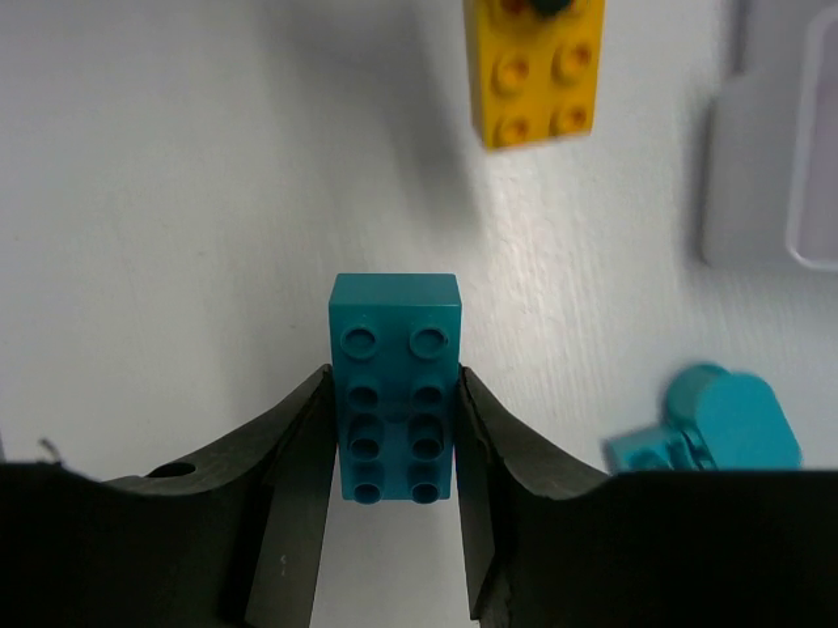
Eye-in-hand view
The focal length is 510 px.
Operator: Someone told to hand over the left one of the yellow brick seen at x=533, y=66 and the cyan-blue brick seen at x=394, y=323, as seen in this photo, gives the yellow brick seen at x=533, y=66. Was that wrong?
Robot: Yes.
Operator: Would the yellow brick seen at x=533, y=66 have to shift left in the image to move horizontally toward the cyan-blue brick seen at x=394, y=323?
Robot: Yes.
